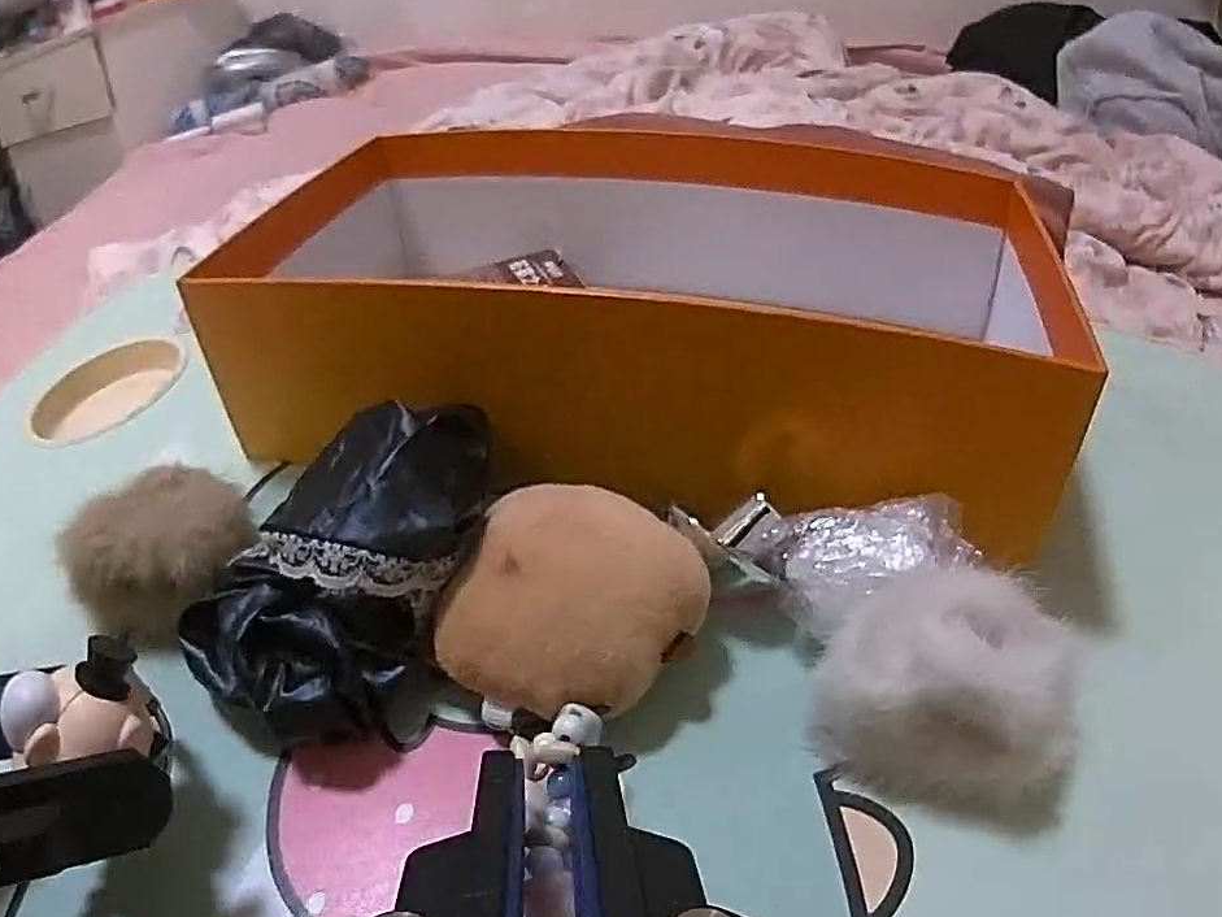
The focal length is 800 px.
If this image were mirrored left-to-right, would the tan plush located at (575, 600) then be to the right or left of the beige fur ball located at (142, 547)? left
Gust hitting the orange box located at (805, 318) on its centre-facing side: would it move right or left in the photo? right
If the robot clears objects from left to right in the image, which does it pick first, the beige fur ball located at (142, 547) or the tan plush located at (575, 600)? the beige fur ball
